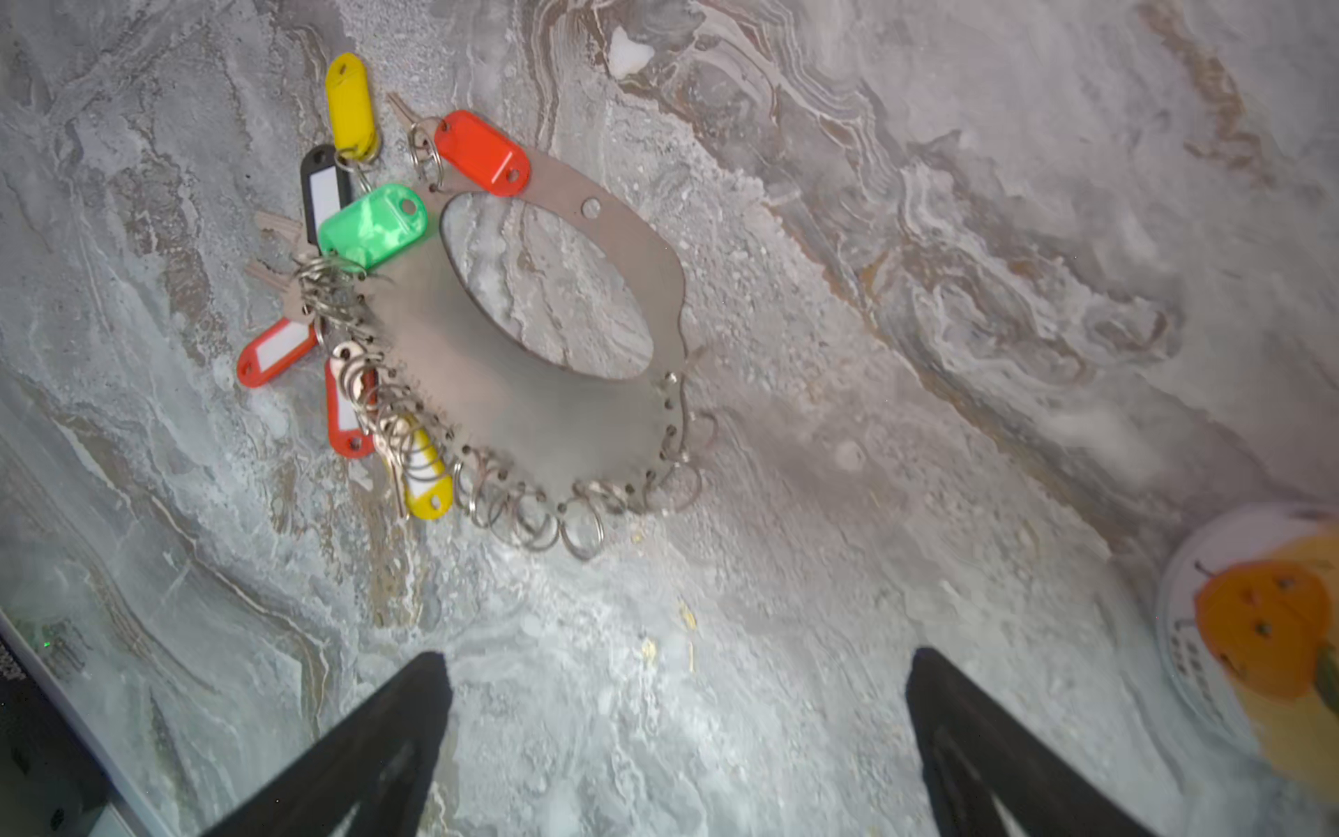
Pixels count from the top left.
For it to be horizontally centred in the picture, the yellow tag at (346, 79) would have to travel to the right.
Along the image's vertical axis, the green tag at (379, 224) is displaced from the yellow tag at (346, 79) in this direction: down.
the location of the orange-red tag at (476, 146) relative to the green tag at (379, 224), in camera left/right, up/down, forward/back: 4.1 cm to the right, 3.3 cm up and 0.3 cm forward
